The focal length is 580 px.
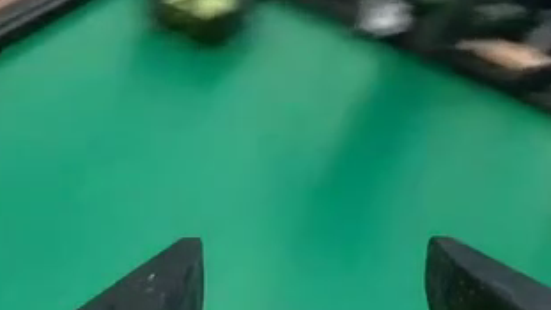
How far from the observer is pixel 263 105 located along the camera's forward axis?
22.21 inches

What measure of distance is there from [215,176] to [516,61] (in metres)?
0.438

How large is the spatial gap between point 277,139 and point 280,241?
4.78 inches

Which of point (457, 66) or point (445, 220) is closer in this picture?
point (445, 220)

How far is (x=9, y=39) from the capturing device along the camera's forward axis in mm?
534

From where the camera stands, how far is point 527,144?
625mm

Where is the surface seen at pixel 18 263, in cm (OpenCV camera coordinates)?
(-17.1, 7.2, 37.3)

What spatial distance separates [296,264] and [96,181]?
167mm

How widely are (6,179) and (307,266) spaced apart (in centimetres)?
23.5

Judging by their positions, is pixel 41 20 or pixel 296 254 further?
pixel 41 20

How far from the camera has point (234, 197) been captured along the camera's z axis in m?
0.465

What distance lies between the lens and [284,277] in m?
0.419

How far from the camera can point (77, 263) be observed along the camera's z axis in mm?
384

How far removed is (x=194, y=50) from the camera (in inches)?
23.88

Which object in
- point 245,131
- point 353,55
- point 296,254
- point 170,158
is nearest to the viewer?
point 296,254

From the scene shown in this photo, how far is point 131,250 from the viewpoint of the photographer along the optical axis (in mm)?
403

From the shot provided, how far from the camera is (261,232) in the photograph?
444mm

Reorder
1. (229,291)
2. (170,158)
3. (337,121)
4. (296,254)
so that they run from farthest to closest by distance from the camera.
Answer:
(337,121) → (170,158) → (296,254) → (229,291)

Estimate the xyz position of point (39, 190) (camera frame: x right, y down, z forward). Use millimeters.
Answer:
(-176, 27, 423)

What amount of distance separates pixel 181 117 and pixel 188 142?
33 mm

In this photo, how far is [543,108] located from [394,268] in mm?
356

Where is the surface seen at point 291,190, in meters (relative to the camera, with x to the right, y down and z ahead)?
(0.013, 0.030, 0.487)

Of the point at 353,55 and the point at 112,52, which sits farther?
the point at 353,55
